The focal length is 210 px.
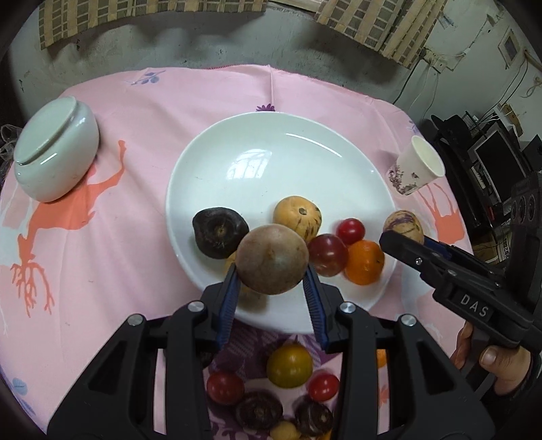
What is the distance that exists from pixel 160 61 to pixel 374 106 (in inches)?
30.97

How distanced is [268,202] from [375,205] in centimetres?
14.0

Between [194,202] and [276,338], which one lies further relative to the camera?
[194,202]

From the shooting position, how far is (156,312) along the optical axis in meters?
0.149

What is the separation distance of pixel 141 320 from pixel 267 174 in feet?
0.660

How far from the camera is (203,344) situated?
6.1 centimetres

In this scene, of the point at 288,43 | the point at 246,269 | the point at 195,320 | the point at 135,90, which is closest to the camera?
the point at 195,320

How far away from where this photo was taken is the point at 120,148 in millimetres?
195

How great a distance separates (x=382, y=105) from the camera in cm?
40.4

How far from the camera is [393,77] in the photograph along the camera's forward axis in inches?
28.22

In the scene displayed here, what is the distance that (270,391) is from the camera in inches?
5.53

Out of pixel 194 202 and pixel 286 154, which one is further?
pixel 286 154

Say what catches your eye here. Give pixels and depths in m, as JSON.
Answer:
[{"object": "yellow purple-streaked fruit", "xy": [298, 217], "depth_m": 0.183}, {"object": "small red tomato", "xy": [351, 230], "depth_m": 0.202}, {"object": "round brown fruit", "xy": [272, 259], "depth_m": 0.104}, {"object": "yellow-green tomato", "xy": [290, 365], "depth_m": 0.131}, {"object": "dark purple fruit", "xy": [219, 232], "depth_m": 0.168}, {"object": "white oval plate", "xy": [271, 142], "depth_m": 0.251}]

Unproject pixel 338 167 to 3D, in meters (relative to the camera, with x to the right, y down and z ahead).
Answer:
(0.090, -0.064, 0.264)

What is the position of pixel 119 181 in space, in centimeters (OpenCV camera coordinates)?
(-17.1, -3.8, 18.9)

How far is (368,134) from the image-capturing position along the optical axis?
0.323 m

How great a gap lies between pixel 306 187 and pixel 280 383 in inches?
8.19

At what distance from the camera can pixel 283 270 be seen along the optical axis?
10.4cm
